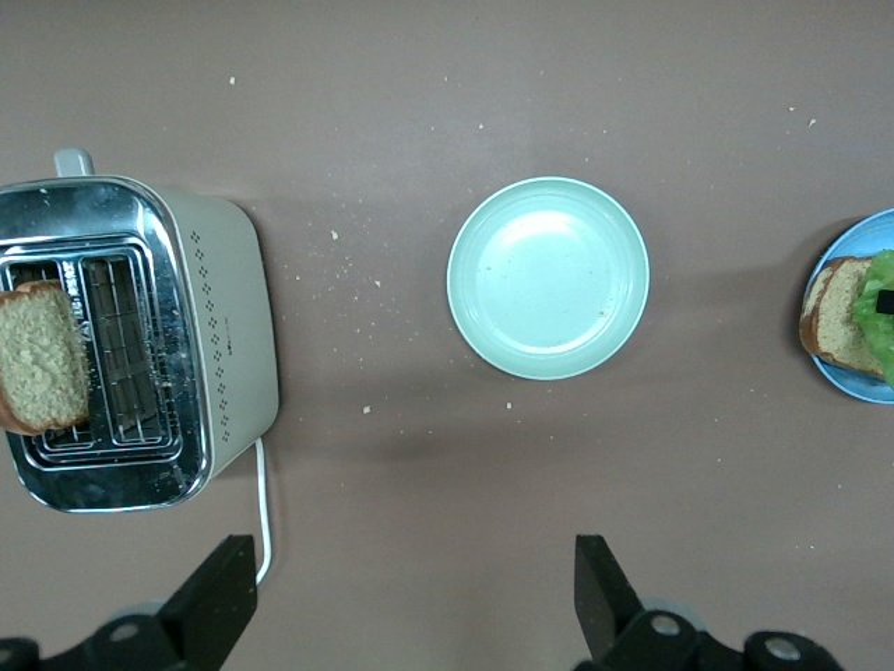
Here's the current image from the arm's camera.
what's the forward distance to the toaster seen at 211,306 from the fingertips along the gripper's pointing direction
Roughly is fine. -> Approximately 26 cm.
left/right + up/down from the gripper's centerline to the toaster seen at 211,306
Roughly is fine. -> Left 18 cm / up 7 cm.
For the mint-green plate seen at 549,277, what's the left/right correction for the gripper? Roughly is fine. -> Right 11 cm.
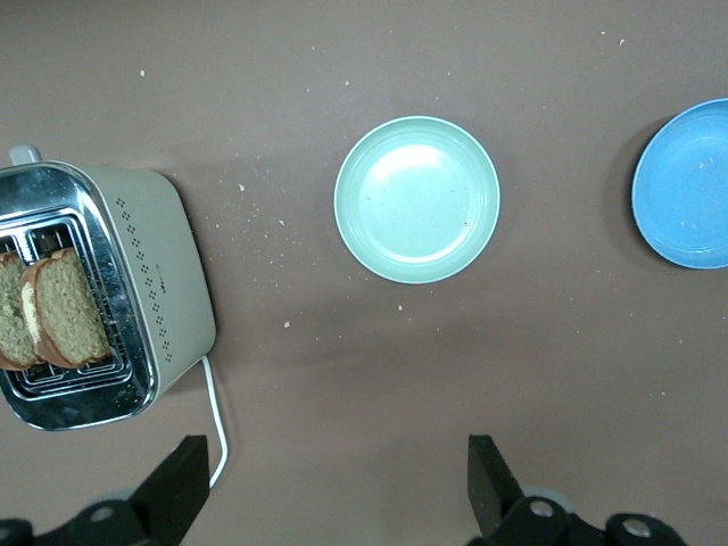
what's the forward distance to the mint-green plate seen at 418,199 from the fingertips along the gripper's pointing direction
Roughly is fine. -> Approximately 39 cm.
left/right + up/down from the gripper's centerline to the mint-green plate seen at 418,199
Roughly is fine. -> Right 7 cm / up 13 cm.
For the beige toaster seen at 159,284, what's the left/right correction for the gripper? Roughly is fine. -> Left 20 cm.
